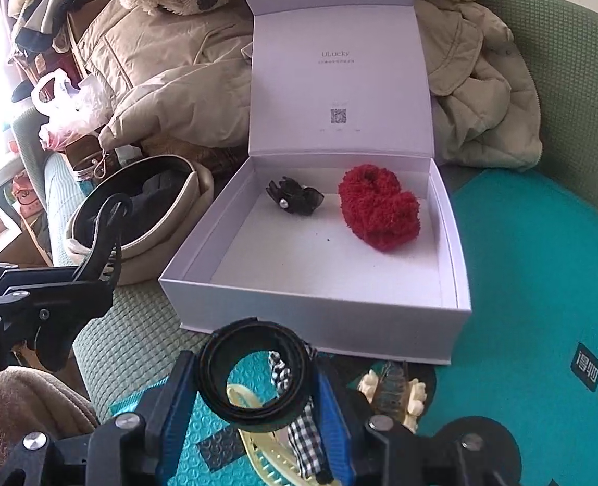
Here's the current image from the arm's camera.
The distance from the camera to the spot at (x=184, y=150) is 44.7 cm.
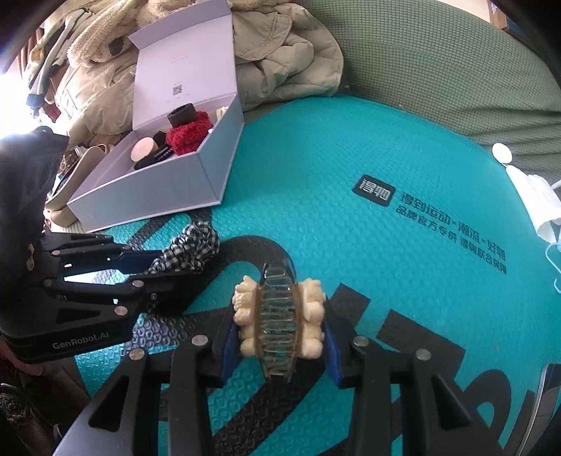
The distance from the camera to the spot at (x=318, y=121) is 30.6 cm.
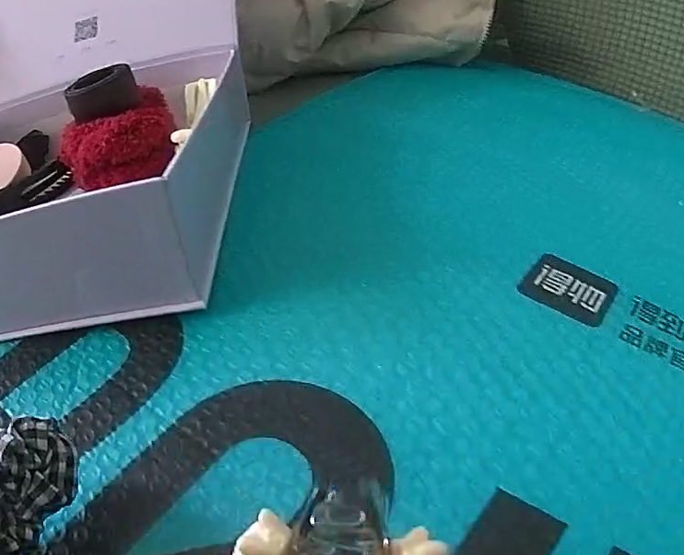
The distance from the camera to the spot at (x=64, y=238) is 20.2 cm.
